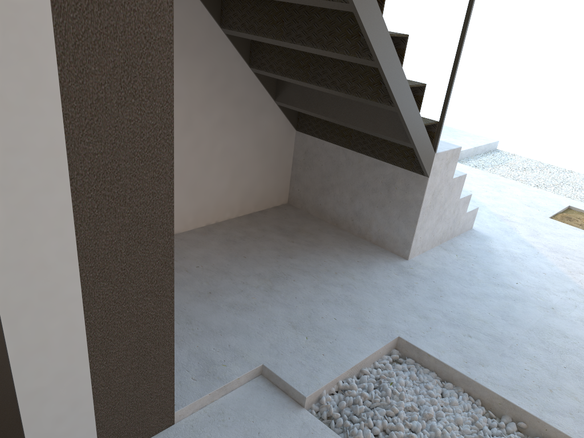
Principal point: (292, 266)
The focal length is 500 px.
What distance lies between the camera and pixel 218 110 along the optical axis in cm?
316

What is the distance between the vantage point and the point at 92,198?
134 centimetres

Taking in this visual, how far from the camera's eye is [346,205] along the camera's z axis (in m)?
3.61

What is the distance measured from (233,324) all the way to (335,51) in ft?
4.64

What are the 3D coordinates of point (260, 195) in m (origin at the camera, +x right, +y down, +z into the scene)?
(-0.23, -0.53, 3.77)

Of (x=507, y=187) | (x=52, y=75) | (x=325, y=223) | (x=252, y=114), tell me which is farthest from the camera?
(x=507, y=187)

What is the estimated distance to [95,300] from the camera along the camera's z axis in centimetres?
149

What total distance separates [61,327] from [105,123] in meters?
0.59

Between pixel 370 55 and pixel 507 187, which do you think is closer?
pixel 370 55

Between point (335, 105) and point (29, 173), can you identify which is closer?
point (29, 173)

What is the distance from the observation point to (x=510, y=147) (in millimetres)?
9862

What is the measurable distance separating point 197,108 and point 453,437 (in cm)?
229

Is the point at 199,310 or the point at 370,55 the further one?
the point at 199,310

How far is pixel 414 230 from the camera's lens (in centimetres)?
327

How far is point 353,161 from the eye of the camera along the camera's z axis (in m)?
3.45

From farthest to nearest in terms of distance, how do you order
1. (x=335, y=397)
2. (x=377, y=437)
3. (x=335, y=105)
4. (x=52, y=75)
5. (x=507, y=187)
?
(x=507, y=187), (x=335, y=105), (x=335, y=397), (x=377, y=437), (x=52, y=75)

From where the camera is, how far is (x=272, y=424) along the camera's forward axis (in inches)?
81.0

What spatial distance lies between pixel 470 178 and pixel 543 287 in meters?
2.19

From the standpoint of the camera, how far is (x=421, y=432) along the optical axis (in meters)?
2.10

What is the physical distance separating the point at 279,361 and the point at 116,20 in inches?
61.1

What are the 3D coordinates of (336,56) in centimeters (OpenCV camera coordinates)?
(21, -102, 244)

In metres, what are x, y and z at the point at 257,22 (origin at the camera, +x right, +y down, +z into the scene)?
(-0.19, -1.31, 2.70)

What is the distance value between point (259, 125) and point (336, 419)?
213cm
